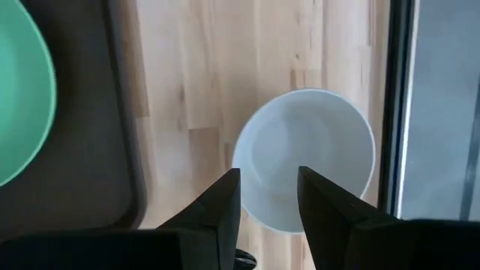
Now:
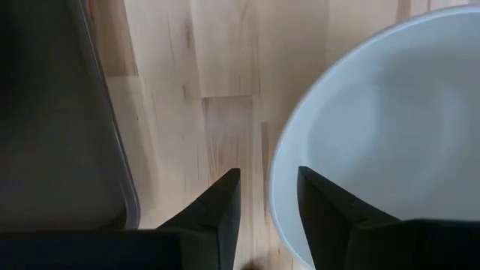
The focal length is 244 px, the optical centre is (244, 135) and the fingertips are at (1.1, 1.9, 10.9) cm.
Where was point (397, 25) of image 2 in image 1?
[292, 91]
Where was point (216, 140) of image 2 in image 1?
[196, 155]
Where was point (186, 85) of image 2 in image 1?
[180, 120]
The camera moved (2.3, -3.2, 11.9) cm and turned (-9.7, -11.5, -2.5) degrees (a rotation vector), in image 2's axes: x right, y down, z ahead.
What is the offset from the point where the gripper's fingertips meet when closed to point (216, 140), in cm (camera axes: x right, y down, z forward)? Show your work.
In image 1: (196, 155)
Lens distortion: small
Without the rotation = (196, 155) rotated by (9.7, 11.5, 2.5) degrees = (246, 112)
Shift in x = 246 − 216 = 30 px
Pixels from centre = 246 − 244 = 2 px
Depth = (focal length × move right − pixels from centre × move ahead) / shift = (244 × 2.3 − 2 × 11.9) / 30 = (561.2 − 23.8) / 30 = 537.4 / 30 = 17.9 cm
Right of the camera = (x − centre x) × depth / focal length = (216 − 244) × 17.9 / 244 = -2.1 cm
Down from the camera = (y − centre y) × depth / focal length = (140 − 135) × 17.9 / 244 = 0.4 cm
Offset = (right, down, depth) − fingertips = (-2.1, 0.4, 17.9) − (1.1, 1.9, 10.9) = (-3.2, -1.5, 7.0) cm
Between the fingers? no
